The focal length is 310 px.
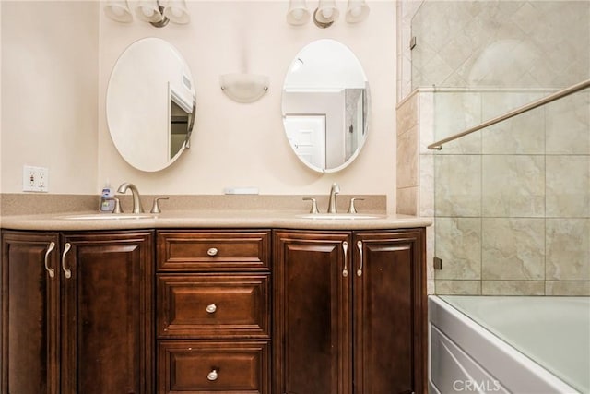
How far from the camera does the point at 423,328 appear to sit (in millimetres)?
1234

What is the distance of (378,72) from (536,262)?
121 cm

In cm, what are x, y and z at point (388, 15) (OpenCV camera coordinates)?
(53, -104, 177)

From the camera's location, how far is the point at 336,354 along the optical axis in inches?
46.1

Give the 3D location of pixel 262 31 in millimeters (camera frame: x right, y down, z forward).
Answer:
(-184, -929, 1742)

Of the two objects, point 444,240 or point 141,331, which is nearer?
point 141,331

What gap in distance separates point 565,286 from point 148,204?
6.44ft

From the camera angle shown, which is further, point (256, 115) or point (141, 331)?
point (256, 115)

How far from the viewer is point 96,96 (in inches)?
68.4

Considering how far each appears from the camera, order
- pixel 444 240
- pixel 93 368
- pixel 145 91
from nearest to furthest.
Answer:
pixel 93 368 → pixel 444 240 → pixel 145 91

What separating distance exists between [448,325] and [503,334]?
23cm

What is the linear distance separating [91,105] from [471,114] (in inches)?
76.6

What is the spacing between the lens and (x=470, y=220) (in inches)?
54.8

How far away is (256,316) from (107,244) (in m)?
0.63

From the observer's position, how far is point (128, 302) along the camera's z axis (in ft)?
3.83

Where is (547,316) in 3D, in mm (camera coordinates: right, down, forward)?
(993, 469, 1219)

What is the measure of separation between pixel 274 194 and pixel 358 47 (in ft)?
3.16

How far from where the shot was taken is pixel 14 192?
1.25 meters

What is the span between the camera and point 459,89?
1.46 meters

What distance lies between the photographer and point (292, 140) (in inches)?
67.5

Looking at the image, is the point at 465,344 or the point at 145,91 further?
the point at 145,91

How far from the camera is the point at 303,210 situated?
1.73 meters

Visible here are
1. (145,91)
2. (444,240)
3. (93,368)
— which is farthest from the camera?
(145,91)
